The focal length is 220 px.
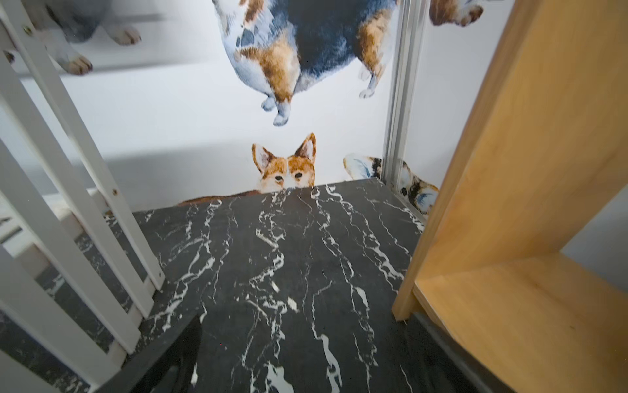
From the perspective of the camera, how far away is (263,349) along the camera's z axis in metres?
0.23

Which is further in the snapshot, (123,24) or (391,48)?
(391,48)

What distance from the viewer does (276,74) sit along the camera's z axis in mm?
426

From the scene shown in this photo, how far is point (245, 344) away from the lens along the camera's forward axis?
0.23 m

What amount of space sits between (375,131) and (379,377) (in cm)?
43.1

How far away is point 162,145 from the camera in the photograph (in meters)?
0.46

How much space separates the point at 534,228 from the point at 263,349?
0.27 metres

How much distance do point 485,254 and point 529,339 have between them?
5.9 cm

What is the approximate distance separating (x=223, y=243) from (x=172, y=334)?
12.14 inches

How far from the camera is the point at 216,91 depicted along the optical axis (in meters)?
0.43

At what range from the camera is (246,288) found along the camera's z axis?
0.29 meters

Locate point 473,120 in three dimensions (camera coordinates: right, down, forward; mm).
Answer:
(89, -39, 116)

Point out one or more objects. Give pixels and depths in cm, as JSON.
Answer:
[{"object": "tan wooden stand", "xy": [527, 171], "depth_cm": 13.6}]

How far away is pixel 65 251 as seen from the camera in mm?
178

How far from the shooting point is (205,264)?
1.098 ft

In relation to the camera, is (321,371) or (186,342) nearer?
(186,342)

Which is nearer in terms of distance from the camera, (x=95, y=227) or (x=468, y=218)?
(x=468, y=218)

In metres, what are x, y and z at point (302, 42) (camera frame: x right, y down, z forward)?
(-0.004, -0.272, 0.410)
